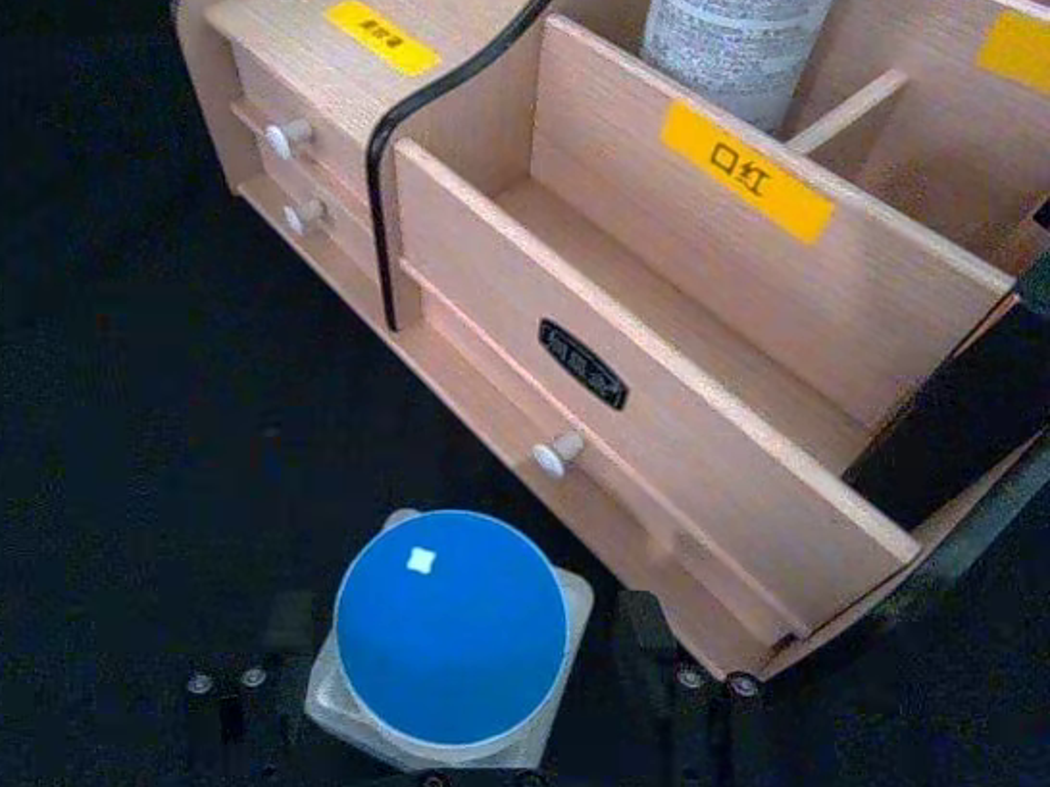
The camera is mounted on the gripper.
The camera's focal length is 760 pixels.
Tell me the width of the blue lid at pixel (449, 605) in the real world.
Options: 173mm | 51mm | 94mm
51mm
Report the depth value at the blue lid at pixel (449, 605).
Options: 173mm | 115mm | 77mm
173mm
